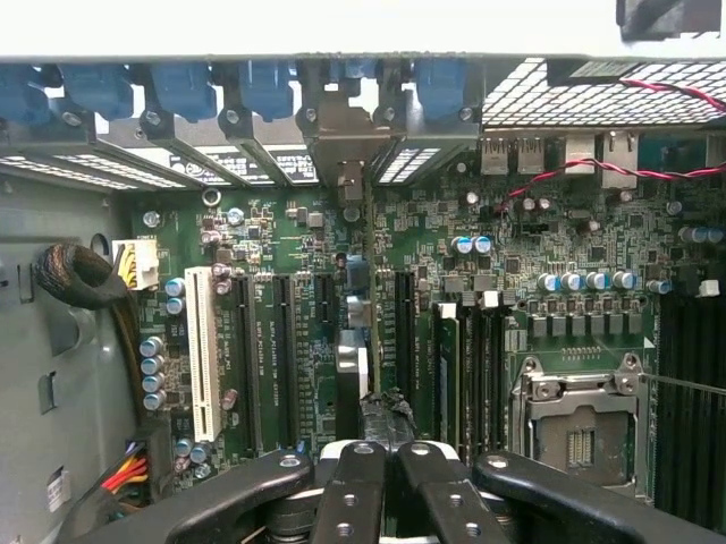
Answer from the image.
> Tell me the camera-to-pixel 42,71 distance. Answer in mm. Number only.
107
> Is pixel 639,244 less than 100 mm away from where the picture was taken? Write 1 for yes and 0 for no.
0
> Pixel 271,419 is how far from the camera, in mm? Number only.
233
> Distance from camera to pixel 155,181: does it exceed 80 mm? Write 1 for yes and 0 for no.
1
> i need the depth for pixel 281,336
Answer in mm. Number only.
224
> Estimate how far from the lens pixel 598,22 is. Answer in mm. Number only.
78
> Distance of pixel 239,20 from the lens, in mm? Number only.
75
